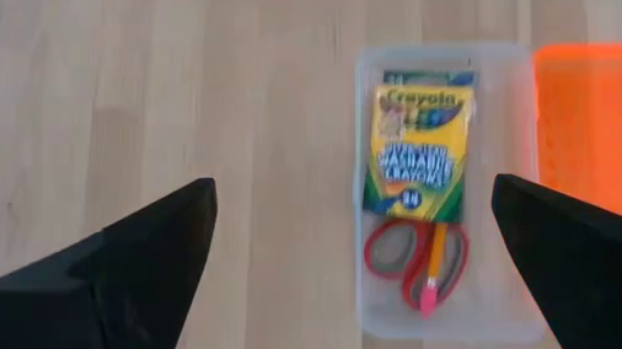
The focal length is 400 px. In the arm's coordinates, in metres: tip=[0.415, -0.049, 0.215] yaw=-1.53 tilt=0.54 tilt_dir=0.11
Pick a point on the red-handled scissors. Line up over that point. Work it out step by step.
Red-handled scissors: at (405, 258)
Where the gripper would land: (346, 199)
Offset right in the picture ≈ 0.045 m
Offset up in the picture ≈ -0.046 m
Picture right, in the arm's axes = (cos(yaw), sin(yaw)) = (cos(-1.53), sin(-1.53)) = (0.041, -0.999)
Picture up, in the arm's axes = (-sin(yaw), cos(yaw)) = (0.999, 0.041)
Move = offset right × picture right + offset up × picture up = 0.045 × (0.041, -0.999) + (-0.046) × (0.999, 0.041) = (-0.044, -0.047) m
Target = tip + move = (0.415, -0.049) + (-0.044, -0.047) = (0.371, -0.096) m
Distance to move = √((-0.044)² + (-0.047)²) = 0.064 m
Lined up before moving (within 0.02 m)? 0.064 ≥ 0.02, so no
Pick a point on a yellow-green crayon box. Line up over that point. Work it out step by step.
Yellow-green crayon box: at (424, 148)
Where the gripper would land: (346, 199)
Offset right in the picture ≈ 0.055 m
Offset up in the picture ≈ 0.035 m
Picture right, in the arm's axes = (cos(yaw), sin(yaw)) = (cos(-1.53), sin(-1.53)) = (0.041, -0.999)
Picture up, in the arm's axes = (-sin(yaw), cos(yaw)) = (0.999, 0.041)
Move = offset right × picture right + offset up × picture up = 0.055 × (0.041, -0.999) + 0.035 × (0.999, 0.041) = (0.037, -0.054) m
Target = tip + move = (0.415, -0.049) + (0.037, -0.054) = (0.452, -0.103) m
Distance to move = √(0.037² + (-0.054)²) = 0.065 m
Lined up before moving (within 0.02 m)? 0.065 ≥ 0.02, so no
